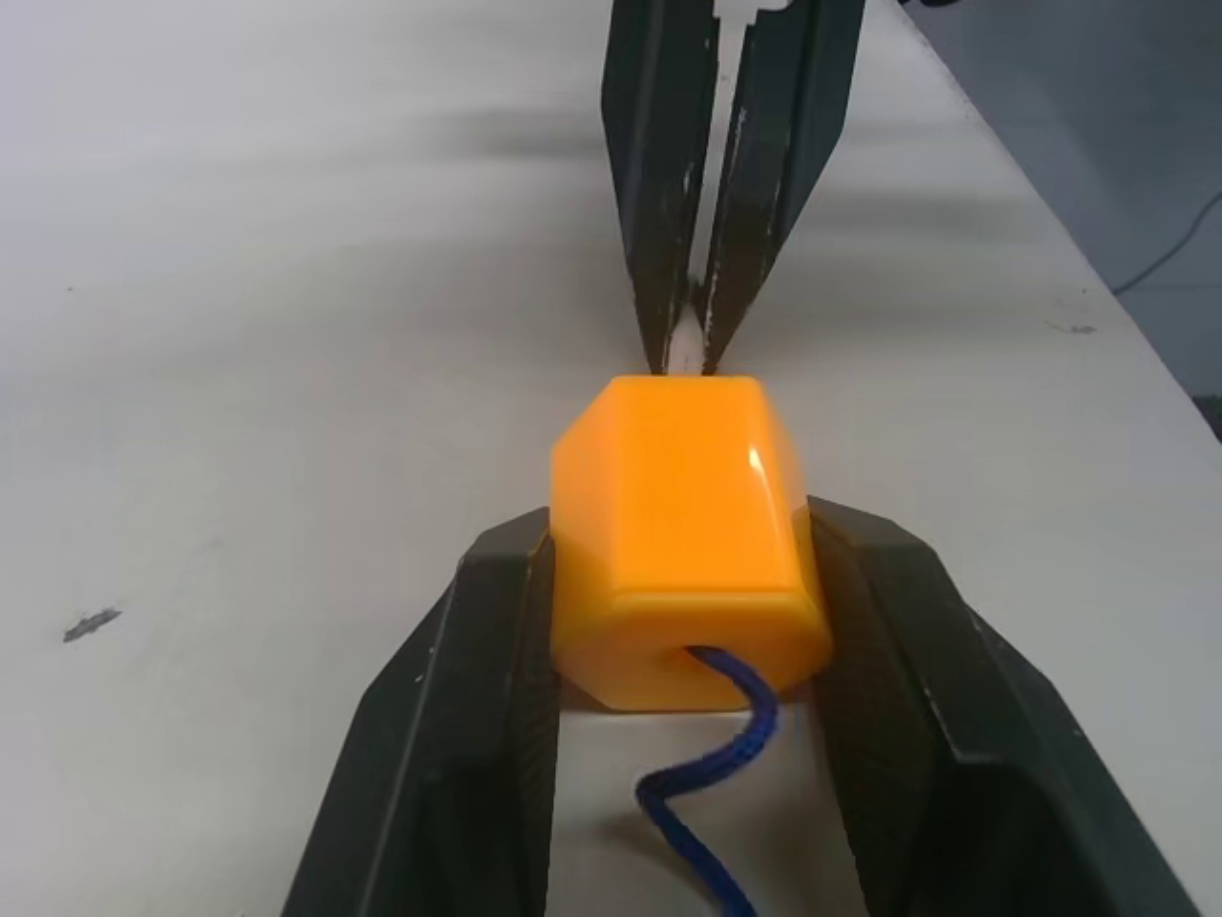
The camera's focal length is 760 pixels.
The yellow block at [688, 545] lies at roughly 7.6 centimeters from the camera.
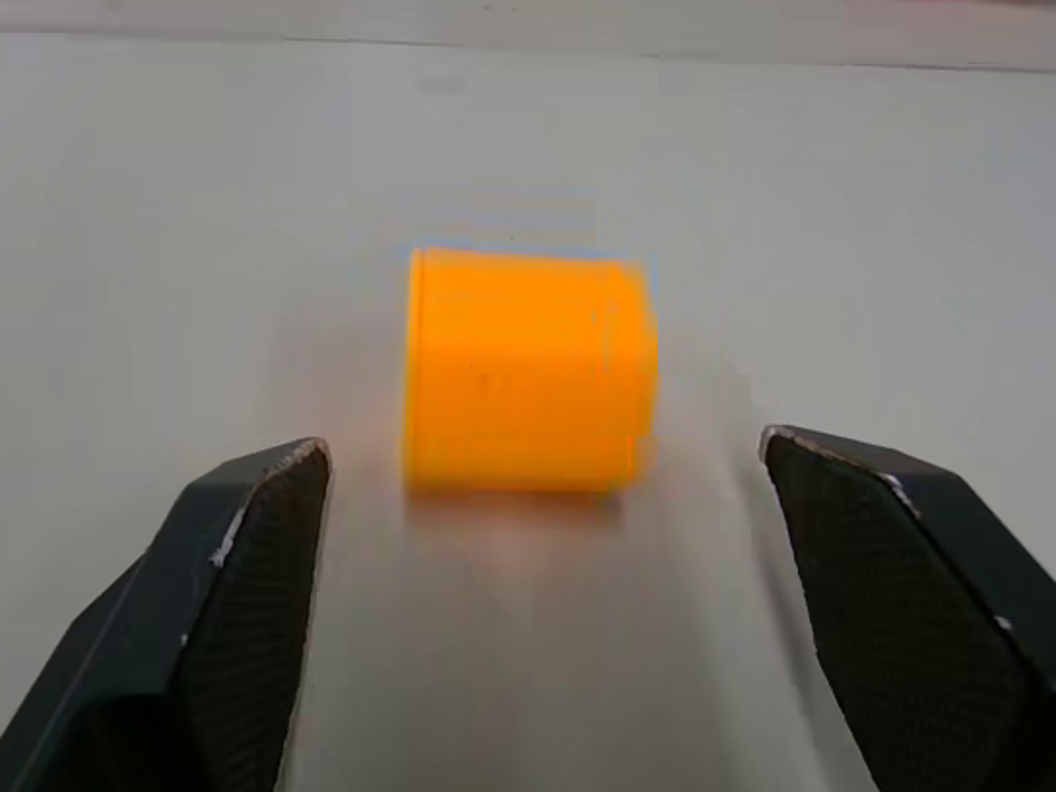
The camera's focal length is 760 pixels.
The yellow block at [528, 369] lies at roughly 9.6 centimeters from the camera.
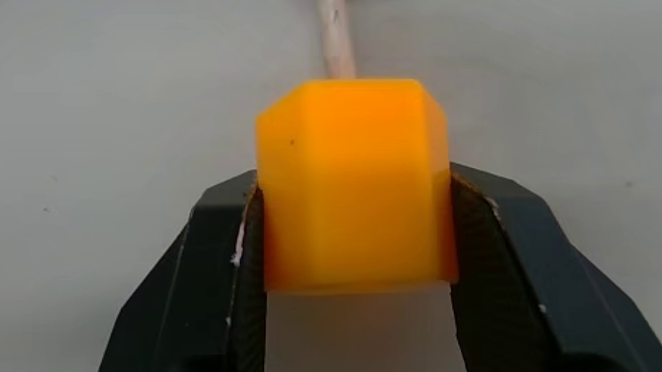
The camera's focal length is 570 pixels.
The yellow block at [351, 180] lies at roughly 7.8 centimeters from the camera.
